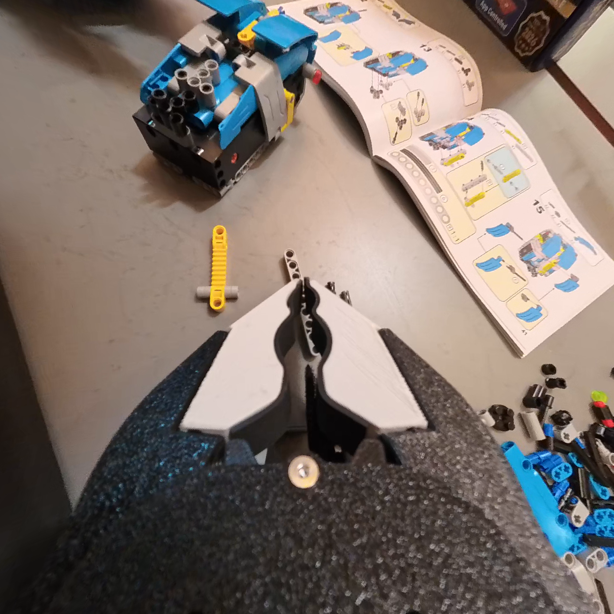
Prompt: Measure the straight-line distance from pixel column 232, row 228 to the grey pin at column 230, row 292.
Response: 1.9 inches

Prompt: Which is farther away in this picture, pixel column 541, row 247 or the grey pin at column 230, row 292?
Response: pixel column 541, row 247

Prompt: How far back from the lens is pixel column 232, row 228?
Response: 7.0 inches

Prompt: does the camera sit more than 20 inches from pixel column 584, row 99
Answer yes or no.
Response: no

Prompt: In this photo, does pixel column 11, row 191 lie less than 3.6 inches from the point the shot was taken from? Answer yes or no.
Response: no

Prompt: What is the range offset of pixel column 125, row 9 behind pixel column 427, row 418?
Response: 5.9 inches

